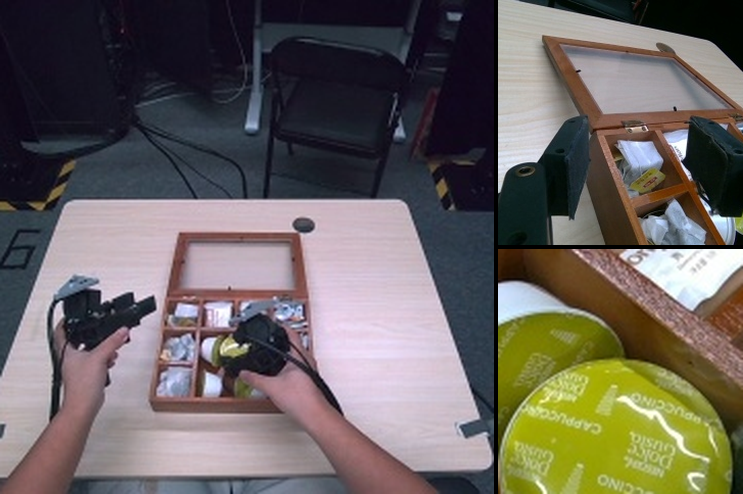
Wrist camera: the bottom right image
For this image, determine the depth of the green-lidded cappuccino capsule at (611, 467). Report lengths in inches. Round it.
around 4 in

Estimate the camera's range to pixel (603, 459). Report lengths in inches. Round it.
around 4 in

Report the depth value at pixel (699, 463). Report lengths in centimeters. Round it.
around 10 cm

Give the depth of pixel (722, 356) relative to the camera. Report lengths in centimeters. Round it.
around 11 cm

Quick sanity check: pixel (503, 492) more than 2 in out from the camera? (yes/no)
yes

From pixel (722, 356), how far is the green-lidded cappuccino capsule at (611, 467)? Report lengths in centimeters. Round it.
around 3 cm

